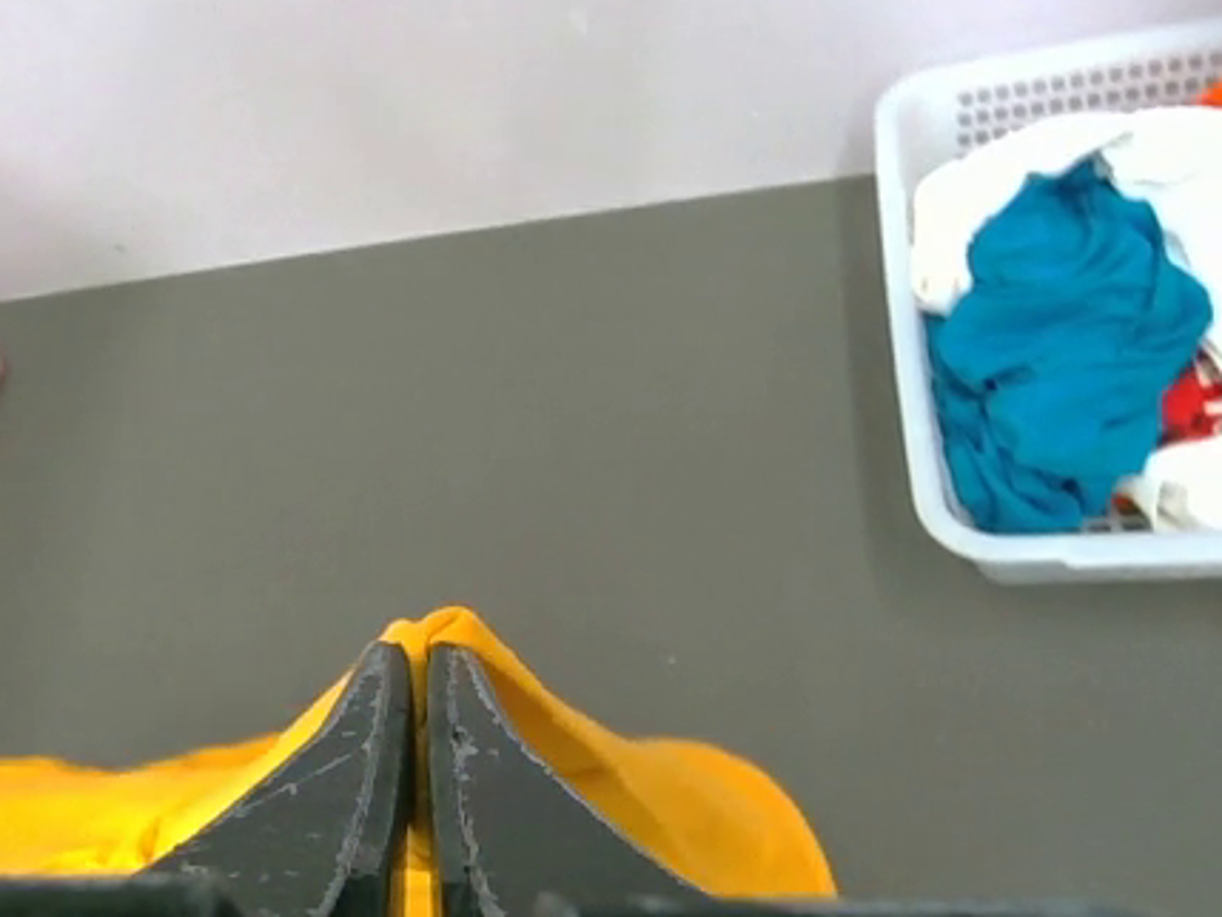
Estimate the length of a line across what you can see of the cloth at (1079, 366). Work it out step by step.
Real size ≈ 10.9 cm
Endpoints: (960, 303), (1158, 408)
Size in pixels = √((1158 − 960)² + (408 − 303)²) = 224 px
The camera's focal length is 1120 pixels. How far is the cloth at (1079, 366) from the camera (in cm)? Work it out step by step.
Distance = focal length × real size ÷ size in pixels = 1120 × 10.9 ÷ 224 = 54.5 cm
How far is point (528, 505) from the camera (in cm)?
73.9
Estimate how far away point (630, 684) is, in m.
0.65
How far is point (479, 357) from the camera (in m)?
0.82
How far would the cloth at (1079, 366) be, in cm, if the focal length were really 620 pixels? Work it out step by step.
Distance = focal length × real size ÷ size in pixels = 620 × 10.9 ÷ 224 = 30.2 cm
